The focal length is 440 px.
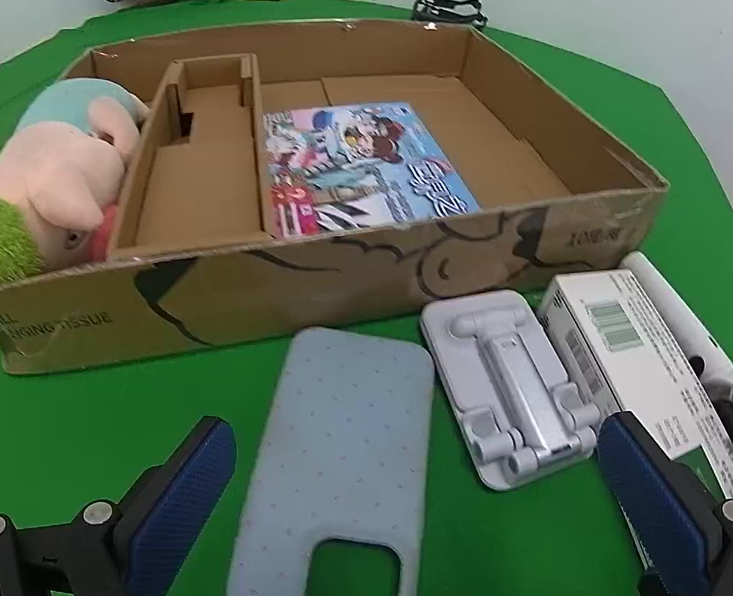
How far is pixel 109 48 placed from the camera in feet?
1.13

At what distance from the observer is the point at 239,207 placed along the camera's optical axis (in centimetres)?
22.1

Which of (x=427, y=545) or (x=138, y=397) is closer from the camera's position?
(x=427, y=545)

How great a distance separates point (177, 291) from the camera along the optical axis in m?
0.18

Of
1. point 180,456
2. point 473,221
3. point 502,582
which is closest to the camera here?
point 180,456

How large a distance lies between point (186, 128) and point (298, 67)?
16.9 centimetres

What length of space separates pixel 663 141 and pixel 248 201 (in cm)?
56.8

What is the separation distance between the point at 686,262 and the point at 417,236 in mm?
271

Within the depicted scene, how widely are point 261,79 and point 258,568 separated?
1.466ft

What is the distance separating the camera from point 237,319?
0.673ft

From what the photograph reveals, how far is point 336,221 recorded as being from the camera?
0.23 meters

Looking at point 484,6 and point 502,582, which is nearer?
point 502,582

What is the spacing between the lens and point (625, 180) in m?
0.26

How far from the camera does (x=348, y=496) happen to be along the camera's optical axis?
0.17 metres

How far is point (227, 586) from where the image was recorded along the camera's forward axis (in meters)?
0.14

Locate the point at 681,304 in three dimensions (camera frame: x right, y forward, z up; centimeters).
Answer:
(19.0, 21.6, -0.5)

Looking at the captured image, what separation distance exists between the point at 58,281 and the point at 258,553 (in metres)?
0.14

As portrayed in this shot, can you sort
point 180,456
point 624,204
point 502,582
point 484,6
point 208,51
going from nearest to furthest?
point 180,456 < point 502,582 < point 624,204 < point 208,51 < point 484,6

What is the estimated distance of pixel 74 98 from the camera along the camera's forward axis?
206mm

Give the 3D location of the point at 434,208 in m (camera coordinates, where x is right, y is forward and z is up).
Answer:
(0.038, 0.244, 0.051)

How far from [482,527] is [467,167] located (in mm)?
266

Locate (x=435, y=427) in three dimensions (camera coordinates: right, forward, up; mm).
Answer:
(32, 199, -61)

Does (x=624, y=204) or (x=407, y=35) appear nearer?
(x=624, y=204)
